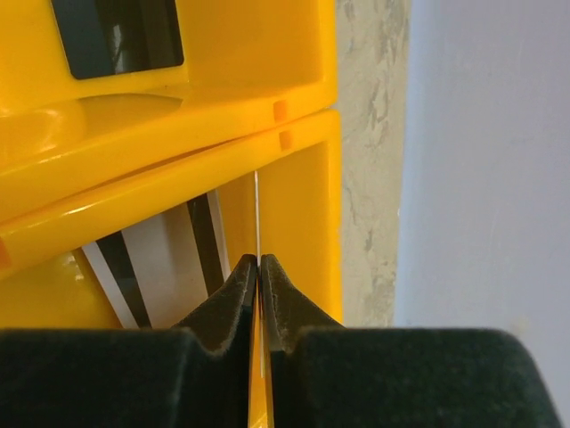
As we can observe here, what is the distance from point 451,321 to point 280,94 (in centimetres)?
43.9

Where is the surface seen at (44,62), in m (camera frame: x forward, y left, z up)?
(0.134, 0.086, 0.054)

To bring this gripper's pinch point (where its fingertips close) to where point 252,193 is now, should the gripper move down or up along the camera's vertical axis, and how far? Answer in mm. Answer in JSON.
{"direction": "up", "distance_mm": 27}

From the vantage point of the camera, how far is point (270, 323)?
0.082m

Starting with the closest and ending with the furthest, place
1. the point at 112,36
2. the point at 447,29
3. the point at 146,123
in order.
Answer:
the point at 146,123 → the point at 112,36 → the point at 447,29

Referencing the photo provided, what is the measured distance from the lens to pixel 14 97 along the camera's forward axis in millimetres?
128

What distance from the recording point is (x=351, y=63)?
0.972 feet

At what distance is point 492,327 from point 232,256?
0.363 metres

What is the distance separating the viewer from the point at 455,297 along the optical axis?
18.14 inches

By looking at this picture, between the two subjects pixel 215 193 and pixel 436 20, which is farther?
pixel 436 20

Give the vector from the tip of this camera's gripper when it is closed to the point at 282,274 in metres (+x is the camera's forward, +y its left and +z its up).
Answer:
(-0.031, -0.010, -0.001)

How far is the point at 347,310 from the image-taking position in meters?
0.380

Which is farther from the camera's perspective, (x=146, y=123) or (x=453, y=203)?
(x=453, y=203)

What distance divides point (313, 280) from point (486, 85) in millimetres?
298

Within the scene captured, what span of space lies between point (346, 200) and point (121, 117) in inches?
9.87

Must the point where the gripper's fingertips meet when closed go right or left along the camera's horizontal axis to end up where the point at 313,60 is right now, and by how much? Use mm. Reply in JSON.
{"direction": "right", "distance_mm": 20}

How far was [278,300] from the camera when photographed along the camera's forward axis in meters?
0.095

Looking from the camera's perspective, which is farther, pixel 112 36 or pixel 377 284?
pixel 377 284

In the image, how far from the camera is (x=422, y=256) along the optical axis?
0.471 metres

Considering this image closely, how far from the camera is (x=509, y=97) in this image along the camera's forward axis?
1.184 feet

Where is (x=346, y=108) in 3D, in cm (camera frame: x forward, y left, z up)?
(30.3, -4.7, 8.1)

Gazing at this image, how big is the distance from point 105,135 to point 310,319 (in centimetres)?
6.0

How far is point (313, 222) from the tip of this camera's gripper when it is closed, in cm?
3.1

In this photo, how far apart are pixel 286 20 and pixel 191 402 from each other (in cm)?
13.5

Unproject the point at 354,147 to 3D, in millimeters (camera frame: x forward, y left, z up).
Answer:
(326, -57, 55)

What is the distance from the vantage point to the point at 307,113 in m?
0.136

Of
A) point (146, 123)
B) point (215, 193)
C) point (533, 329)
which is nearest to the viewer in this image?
point (146, 123)
